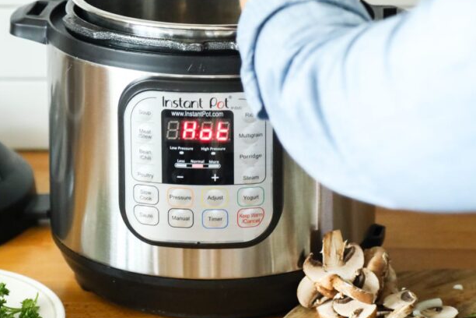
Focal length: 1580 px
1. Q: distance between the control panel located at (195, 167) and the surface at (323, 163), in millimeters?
290 millimeters.
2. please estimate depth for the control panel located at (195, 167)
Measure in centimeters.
126.6 centimeters.
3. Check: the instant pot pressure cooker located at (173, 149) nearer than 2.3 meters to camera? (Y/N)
Y.
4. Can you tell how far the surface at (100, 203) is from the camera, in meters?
1.302 meters.
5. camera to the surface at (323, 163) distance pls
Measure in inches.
39.0 inches.
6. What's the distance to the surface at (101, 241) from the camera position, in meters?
1.306 meters.
